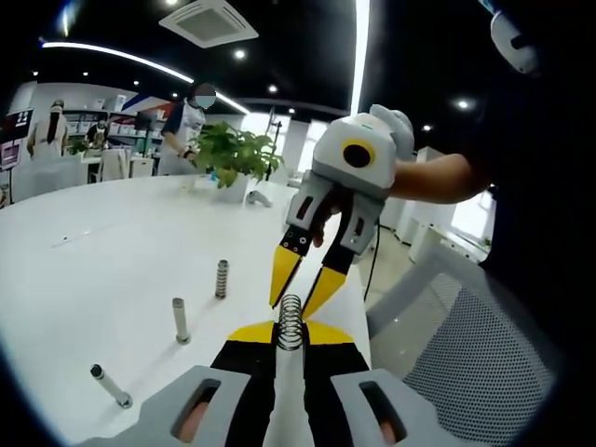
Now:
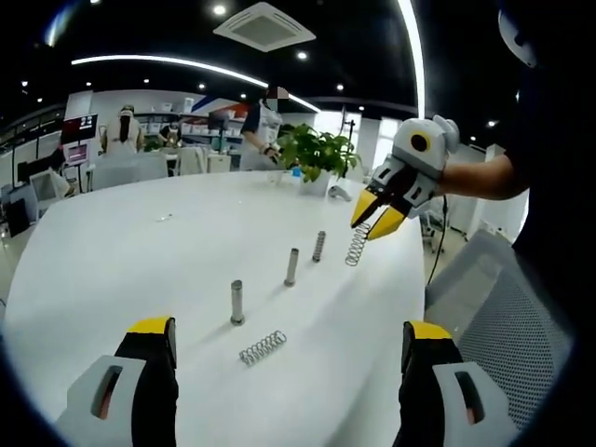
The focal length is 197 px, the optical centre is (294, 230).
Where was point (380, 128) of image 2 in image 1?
[308, 131]
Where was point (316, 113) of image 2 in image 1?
[244, 114]
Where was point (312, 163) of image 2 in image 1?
[228, 166]
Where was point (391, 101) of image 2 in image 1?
[323, 105]
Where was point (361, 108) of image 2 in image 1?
[291, 111]
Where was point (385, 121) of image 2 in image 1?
[314, 124]
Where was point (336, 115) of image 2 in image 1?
[264, 116]
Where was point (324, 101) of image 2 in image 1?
[254, 102]
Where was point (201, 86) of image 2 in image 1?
[136, 82]
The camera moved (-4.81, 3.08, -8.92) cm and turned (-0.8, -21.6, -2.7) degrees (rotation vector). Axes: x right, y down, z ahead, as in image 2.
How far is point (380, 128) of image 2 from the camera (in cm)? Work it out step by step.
In image 1: (308, 131)
Lens distortion: too large to triangulate
Estimated depth ~ 431.4 cm
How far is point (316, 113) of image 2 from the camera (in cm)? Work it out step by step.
In image 1: (244, 114)
Lens distortion: too large to triangulate
Estimated depth ~ 492.7 cm
